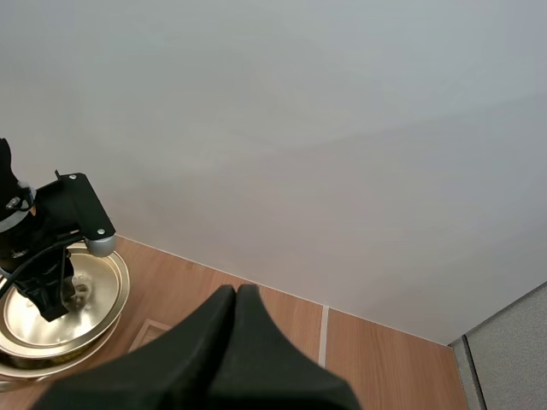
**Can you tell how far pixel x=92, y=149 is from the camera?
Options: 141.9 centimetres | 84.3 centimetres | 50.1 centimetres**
50.1 centimetres

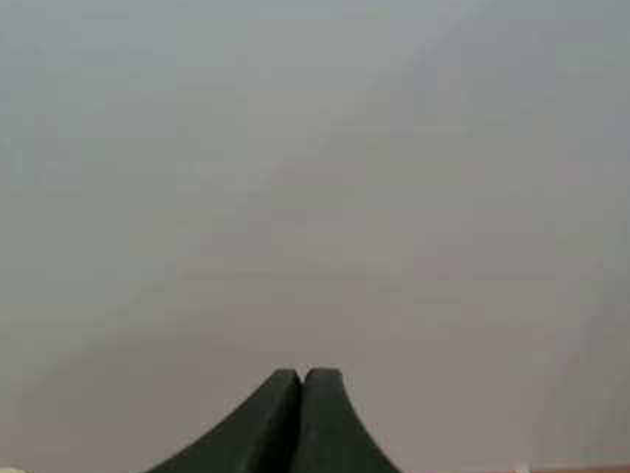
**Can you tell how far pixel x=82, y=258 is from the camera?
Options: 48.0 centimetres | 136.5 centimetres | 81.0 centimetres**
48.0 centimetres

